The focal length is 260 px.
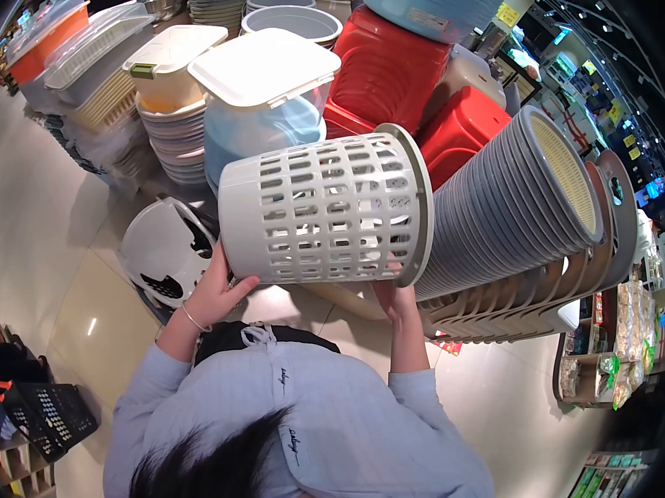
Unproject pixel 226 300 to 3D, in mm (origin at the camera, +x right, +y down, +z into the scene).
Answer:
(-136, 67, 307)

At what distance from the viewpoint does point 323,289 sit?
141.9cm

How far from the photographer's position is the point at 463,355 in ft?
4.98

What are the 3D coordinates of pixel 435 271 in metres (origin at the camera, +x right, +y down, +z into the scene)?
(0.259, 0.057, 0.608)

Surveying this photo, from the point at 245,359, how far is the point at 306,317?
1.11 metres

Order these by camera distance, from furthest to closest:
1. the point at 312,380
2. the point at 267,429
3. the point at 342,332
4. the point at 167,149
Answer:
the point at 342,332, the point at 167,149, the point at 312,380, the point at 267,429

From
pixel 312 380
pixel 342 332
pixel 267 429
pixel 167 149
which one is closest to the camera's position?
pixel 267 429

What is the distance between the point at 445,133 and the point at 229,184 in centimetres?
62.5

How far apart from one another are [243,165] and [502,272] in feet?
1.70

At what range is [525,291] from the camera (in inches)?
20.38

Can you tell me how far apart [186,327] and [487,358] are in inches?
78.05

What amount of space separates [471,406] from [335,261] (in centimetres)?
201.5

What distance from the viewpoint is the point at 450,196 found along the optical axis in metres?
0.48

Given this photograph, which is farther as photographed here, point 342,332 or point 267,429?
point 342,332

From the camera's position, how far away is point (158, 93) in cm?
53.2

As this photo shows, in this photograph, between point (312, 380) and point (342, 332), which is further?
point (342, 332)

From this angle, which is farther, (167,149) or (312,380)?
(167,149)

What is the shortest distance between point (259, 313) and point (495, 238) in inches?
46.39

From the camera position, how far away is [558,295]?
44.5 centimetres

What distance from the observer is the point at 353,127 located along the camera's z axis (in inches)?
28.77

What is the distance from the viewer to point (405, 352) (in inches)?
15.96

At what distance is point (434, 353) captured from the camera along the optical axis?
4.933 ft

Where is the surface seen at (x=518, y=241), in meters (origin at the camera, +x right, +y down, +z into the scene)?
(0.316, -0.013, 0.351)
